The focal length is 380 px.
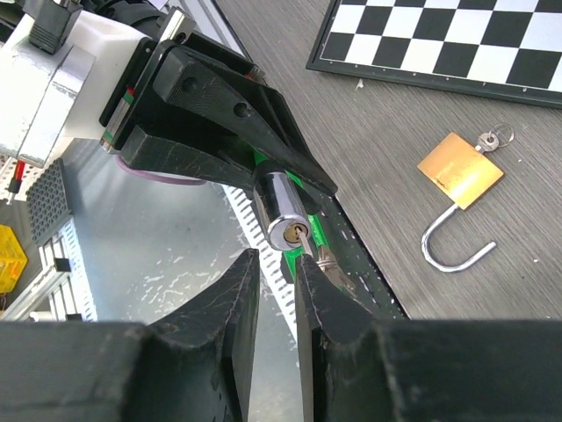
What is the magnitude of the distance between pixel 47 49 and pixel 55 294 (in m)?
0.726

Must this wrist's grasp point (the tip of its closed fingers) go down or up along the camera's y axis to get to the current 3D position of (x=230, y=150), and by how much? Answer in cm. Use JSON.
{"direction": "up", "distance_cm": 5.2}

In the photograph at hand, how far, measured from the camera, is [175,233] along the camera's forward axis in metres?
0.580

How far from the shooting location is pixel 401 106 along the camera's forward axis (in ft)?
1.400

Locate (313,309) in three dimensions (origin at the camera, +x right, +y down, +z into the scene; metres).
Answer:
(0.007, 0.022, 0.086)

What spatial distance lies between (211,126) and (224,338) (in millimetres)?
161

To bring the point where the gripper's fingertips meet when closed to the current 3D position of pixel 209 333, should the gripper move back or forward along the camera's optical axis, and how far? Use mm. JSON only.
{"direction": "back", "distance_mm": 84}

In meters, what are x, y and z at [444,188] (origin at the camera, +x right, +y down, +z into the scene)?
(0.161, -0.022, 0.372)

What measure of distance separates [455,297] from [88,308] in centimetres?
59.8

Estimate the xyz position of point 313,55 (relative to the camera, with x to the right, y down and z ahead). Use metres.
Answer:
(0.041, -0.194, 0.475)

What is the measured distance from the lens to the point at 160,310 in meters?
0.571

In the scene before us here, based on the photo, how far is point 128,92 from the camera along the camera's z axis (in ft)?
0.593

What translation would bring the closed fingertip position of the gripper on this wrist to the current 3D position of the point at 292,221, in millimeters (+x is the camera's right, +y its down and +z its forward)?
(7, -13, 20)

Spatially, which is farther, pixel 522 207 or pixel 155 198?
pixel 155 198

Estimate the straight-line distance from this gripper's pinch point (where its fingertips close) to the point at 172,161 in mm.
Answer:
85

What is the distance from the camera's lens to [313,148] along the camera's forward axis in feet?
1.572

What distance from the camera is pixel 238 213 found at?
1.714ft

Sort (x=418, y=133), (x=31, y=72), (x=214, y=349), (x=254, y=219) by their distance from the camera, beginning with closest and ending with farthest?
(x=214, y=349) → (x=31, y=72) → (x=418, y=133) → (x=254, y=219)

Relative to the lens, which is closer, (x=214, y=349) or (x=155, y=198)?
(x=214, y=349)

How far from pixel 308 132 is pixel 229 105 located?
0.304 m

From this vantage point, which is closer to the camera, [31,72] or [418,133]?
[31,72]

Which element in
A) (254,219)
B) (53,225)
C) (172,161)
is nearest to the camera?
(172,161)

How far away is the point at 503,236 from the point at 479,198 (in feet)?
0.137

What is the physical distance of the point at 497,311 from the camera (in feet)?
1.140

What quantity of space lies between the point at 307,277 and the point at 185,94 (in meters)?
0.112

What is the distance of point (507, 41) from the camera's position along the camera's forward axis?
0.360 meters

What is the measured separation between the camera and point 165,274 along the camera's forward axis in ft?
1.896
